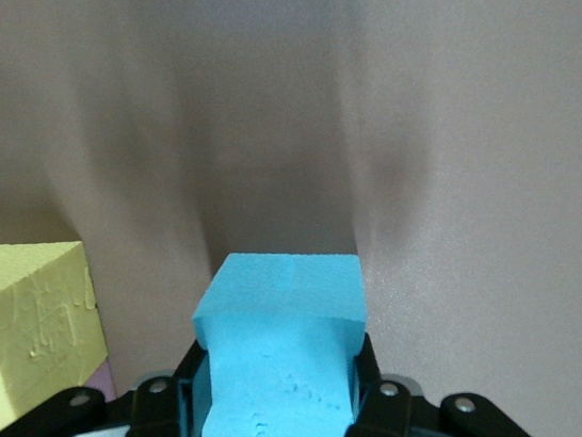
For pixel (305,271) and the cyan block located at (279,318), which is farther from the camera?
Pixel (305,271)
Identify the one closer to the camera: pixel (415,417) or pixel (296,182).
Pixel (415,417)
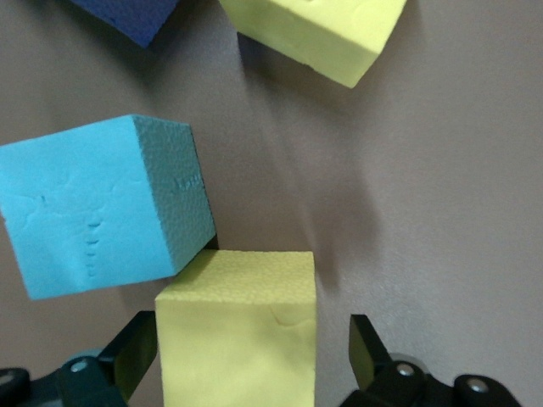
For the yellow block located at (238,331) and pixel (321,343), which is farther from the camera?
Pixel (321,343)
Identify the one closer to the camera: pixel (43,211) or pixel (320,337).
Pixel (43,211)
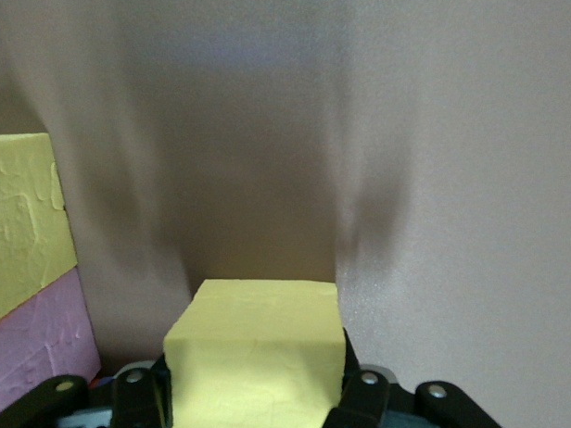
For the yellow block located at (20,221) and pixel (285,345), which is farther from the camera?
The yellow block located at (20,221)
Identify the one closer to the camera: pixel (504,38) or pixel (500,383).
Pixel (504,38)
